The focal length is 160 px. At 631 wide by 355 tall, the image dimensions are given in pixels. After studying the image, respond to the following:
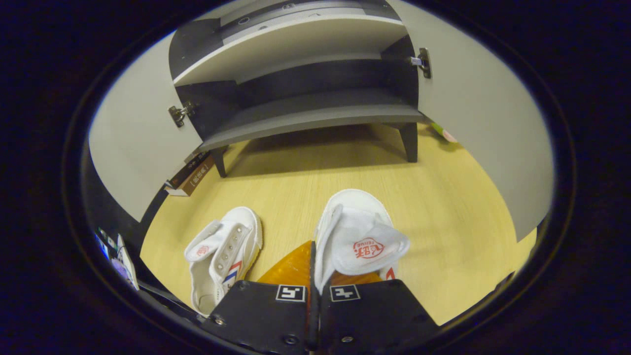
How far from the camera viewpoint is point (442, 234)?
159mm

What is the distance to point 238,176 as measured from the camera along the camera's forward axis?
1.190 feet

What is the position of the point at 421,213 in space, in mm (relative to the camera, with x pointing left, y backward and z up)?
(-157, -196, -54)

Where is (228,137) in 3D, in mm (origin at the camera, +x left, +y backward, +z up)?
(172, -263, 97)

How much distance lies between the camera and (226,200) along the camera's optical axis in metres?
0.306

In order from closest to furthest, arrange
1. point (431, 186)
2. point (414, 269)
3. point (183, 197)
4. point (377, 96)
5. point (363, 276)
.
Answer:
point (363, 276)
point (414, 269)
point (431, 186)
point (377, 96)
point (183, 197)

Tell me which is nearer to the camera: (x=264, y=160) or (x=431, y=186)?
(x=431, y=186)

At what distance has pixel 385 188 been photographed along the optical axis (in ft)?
0.812

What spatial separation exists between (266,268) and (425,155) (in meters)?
0.386

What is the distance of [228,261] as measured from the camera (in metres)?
0.143

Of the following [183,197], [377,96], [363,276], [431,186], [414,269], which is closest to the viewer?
[363,276]

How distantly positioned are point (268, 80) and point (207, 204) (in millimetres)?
468

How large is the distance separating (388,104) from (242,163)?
39.0 centimetres

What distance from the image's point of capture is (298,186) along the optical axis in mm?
294

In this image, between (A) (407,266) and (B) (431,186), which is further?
(B) (431,186)

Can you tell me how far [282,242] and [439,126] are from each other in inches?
17.30

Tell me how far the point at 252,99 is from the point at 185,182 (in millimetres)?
386

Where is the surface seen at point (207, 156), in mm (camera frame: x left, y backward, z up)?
(367, -433, 97)

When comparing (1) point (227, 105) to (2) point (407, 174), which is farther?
(1) point (227, 105)

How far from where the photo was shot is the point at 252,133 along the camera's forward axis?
24.8 cm

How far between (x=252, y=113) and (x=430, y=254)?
0.503 metres

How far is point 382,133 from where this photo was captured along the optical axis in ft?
1.232

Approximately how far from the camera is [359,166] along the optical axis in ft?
0.987
